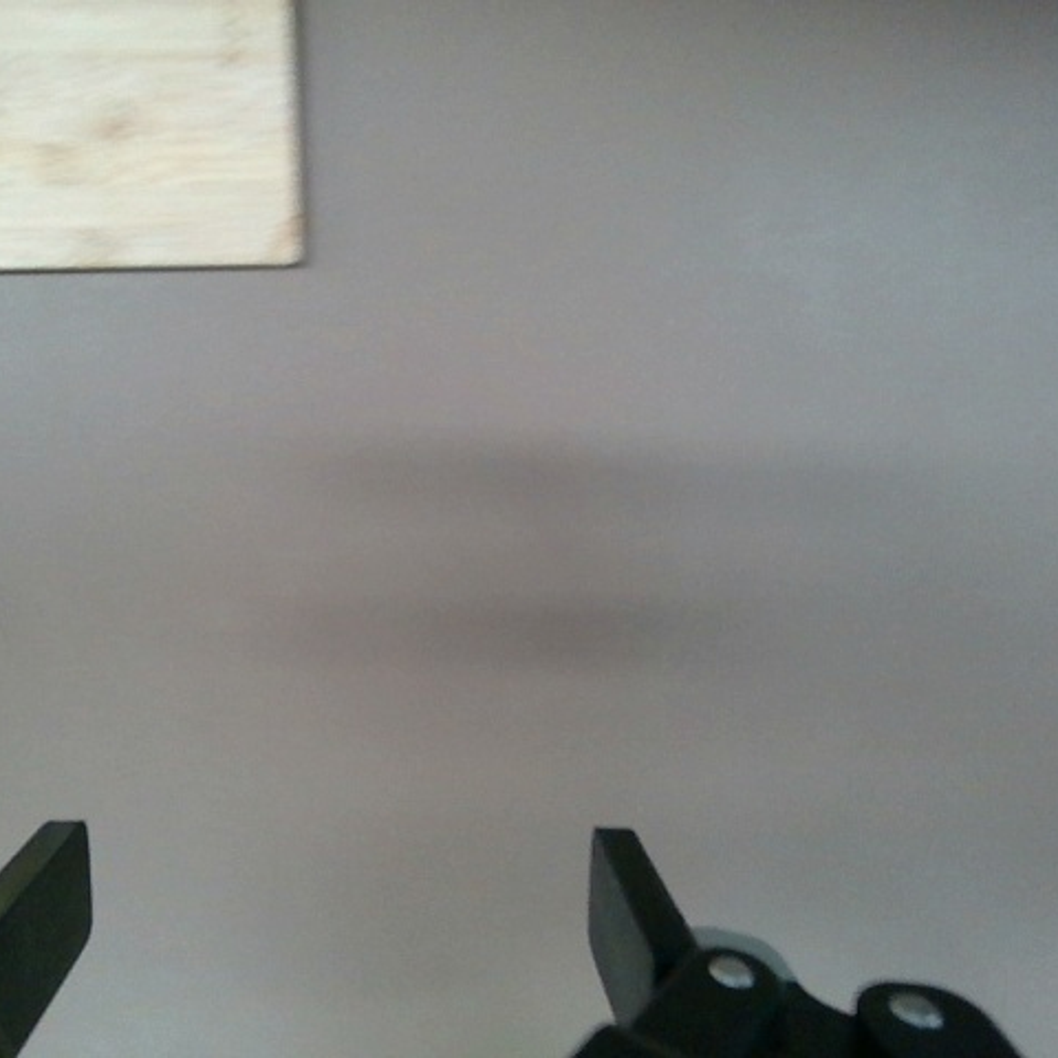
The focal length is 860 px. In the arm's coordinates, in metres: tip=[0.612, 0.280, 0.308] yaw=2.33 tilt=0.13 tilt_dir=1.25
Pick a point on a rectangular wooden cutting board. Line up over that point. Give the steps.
Rectangular wooden cutting board: at (131, 120)
Where the gripper would land: (343, 512)
Error right in the image ≈ -0.096 m
Error up in the image ≈ 0.197 m
Image right, in the arm's axes = (cos(yaw), sin(yaw)) = (cos(2.33), sin(2.33)) = (-0.688, 0.725)
Image up, in the arm's axes = (-sin(yaw), cos(yaw)) = (-0.725, -0.688)
Move = error right · image right + error up · image up = -0.096 · (-0.688, 0.725) + 0.197 · (-0.725, -0.688) = (-0.077, -0.205) m
New position = tip + move = (0.612, 0.280) + (-0.077, -0.205) = (0.535, 0.075) m
Distance to move = √((-0.077)² + (-0.205)²) = 0.219 m
Lined up already (within 0.02 m)? 0.219 ≥ 0.02, so no
